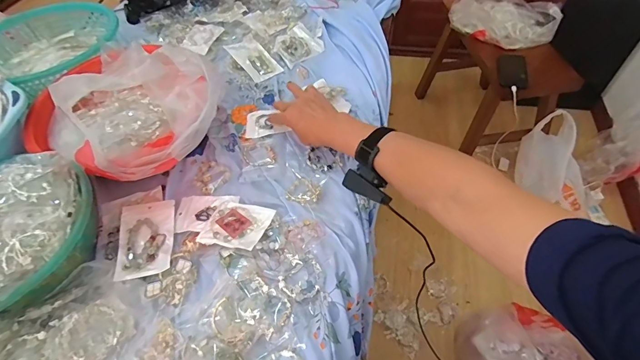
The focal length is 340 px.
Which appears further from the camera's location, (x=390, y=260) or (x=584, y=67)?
(x=584, y=67)

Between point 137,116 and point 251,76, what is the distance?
266 millimetres

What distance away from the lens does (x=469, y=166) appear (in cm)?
34.8

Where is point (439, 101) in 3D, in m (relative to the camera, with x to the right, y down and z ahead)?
(0.570, -0.375, 1.642)

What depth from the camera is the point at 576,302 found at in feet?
0.77

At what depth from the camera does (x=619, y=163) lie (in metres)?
1.18

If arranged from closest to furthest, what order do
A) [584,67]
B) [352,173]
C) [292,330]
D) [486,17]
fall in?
[292,330], [352,173], [486,17], [584,67]

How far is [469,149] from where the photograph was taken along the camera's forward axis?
4.149 ft

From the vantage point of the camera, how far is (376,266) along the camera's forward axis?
1182 millimetres

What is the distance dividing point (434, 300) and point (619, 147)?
0.81 m

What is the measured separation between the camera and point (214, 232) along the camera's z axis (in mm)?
508

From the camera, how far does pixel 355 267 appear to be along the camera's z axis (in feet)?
1.57

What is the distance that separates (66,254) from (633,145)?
1.64 m

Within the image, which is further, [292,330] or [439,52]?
[439,52]

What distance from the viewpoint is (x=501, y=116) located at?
146.9 cm

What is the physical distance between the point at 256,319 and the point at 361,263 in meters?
0.16

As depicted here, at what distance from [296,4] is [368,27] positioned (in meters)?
0.23

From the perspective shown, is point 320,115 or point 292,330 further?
point 320,115

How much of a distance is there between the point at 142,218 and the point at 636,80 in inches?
68.43

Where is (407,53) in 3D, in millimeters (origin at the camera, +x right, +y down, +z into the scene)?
(462, -663, 1807)

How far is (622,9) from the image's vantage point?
121.9 centimetres

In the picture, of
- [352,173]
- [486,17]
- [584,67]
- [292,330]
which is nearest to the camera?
[292,330]

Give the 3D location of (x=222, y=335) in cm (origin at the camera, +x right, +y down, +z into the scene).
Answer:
(-11.8, 18.9, 41.7)
